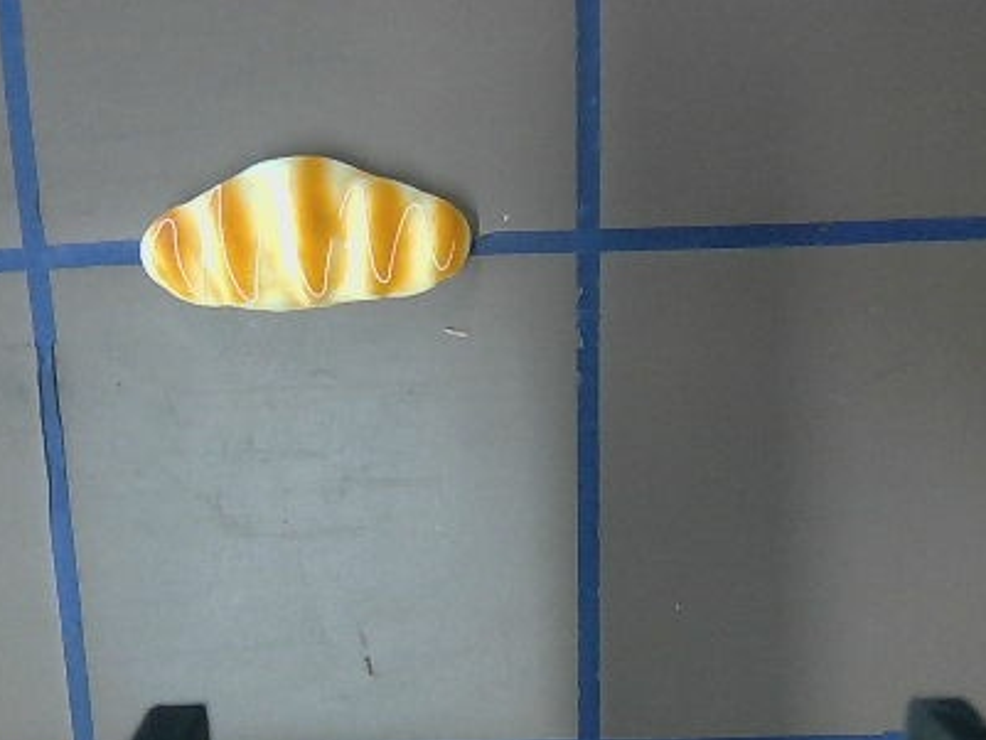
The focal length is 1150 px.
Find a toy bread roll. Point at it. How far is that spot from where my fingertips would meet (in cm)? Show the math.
Where the fingertips would meet: pixel (557, 720), depth ≈ 15.9 cm
Toy bread roll: pixel (311, 239), depth ≈ 46.9 cm
Forward = object depth - fingertip depth = 46.9 - 15.9 = 31.0 cm
Right of the fingertips ≈ -7.8 cm
Down from the fingertips ≈ -12.1 cm
Distance = sqrt(forward^2 + right^2 + down^2) = sqrt(31.0^2 + (-7.8)^2 + (-12.1)^2) = 34.2 cm
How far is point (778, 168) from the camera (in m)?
0.49
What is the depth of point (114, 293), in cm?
50.6
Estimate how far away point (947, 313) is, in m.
0.50
